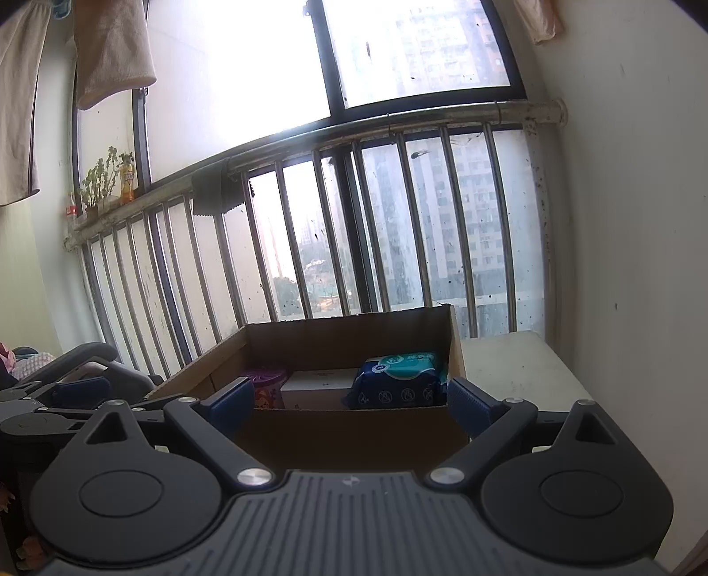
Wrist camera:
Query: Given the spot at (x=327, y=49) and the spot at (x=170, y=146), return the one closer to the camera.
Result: The spot at (x=327, y=49)
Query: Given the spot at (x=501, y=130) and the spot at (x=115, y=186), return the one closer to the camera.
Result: The spot at (x=501, y=130)
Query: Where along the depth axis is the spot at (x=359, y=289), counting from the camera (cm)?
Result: Approx. 90.7 cm
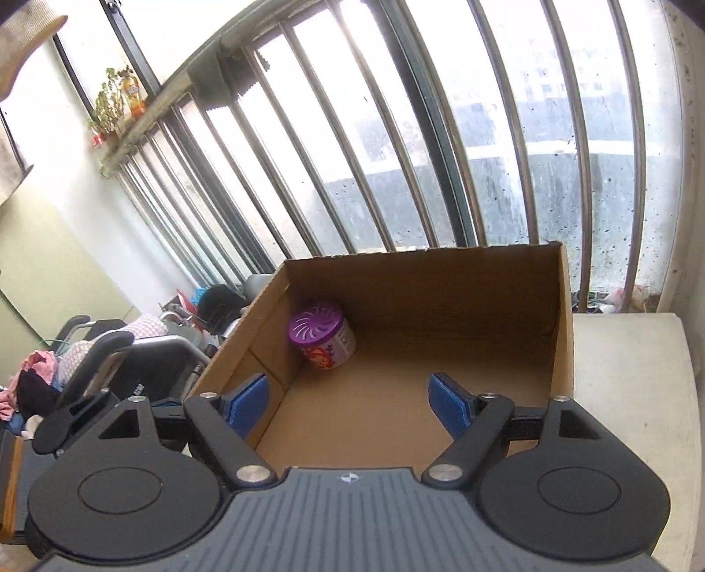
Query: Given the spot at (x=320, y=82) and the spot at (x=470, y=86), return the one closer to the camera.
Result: The spot at (x=470, y=86)
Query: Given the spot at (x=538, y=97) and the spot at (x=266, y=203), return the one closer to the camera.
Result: The spot at (x=538, y=97)
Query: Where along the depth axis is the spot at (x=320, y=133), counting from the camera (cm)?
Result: Approx. 61.7 cm
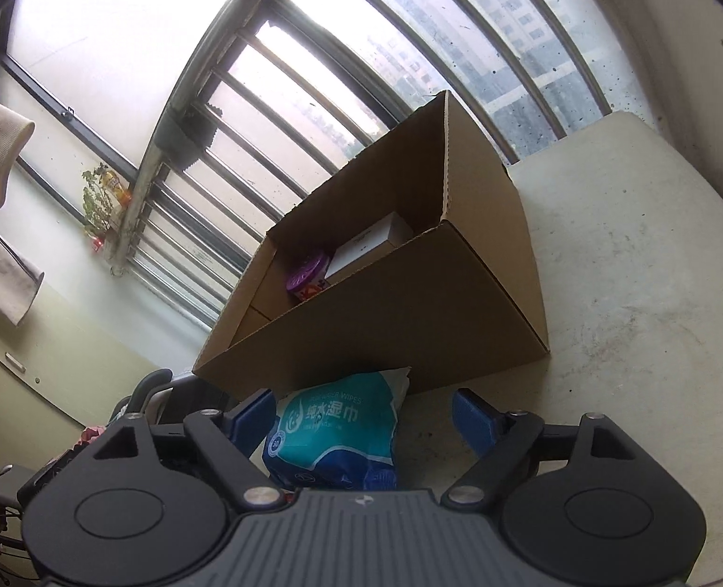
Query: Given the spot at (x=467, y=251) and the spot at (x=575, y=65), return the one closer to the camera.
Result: The spot at (x=467, y=251)
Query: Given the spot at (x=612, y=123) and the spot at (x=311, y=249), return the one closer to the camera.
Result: The spot at (x=612, y=123)
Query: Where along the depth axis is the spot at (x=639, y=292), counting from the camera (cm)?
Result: Approx. 13.9 cm
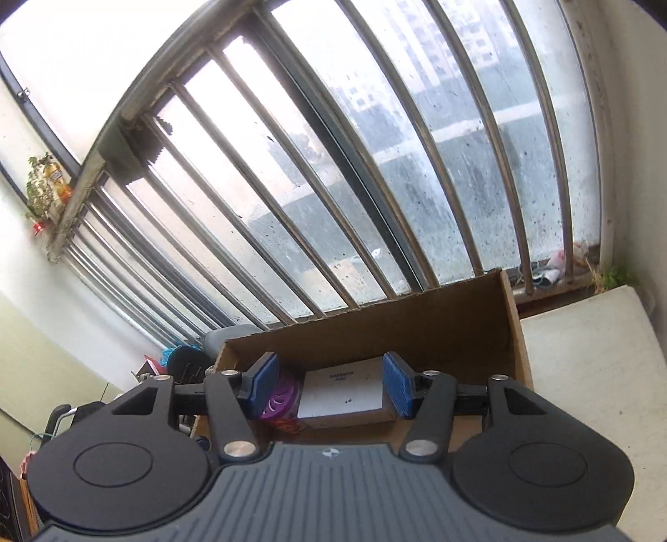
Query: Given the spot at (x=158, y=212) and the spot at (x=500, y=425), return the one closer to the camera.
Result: The spot at (x=500, y=425)
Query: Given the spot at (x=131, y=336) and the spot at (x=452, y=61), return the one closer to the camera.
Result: The spot at (x=452, y=61)
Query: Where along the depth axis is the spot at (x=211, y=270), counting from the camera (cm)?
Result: Approx. 86.1 cm
